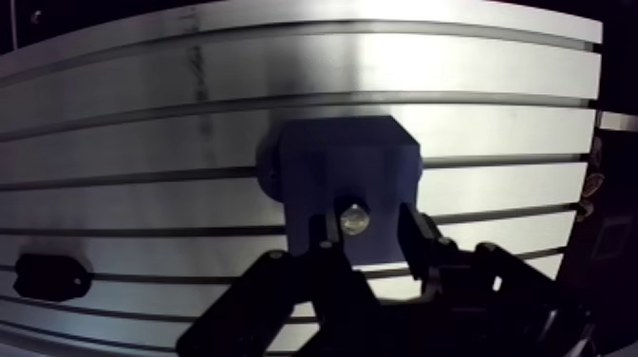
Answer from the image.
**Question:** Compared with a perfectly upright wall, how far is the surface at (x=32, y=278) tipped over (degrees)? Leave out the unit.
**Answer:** 42

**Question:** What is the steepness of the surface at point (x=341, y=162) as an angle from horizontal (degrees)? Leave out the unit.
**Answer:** 7

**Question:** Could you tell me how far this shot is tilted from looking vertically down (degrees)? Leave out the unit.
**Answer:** 23

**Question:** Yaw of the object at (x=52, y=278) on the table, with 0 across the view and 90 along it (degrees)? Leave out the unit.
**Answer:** 3

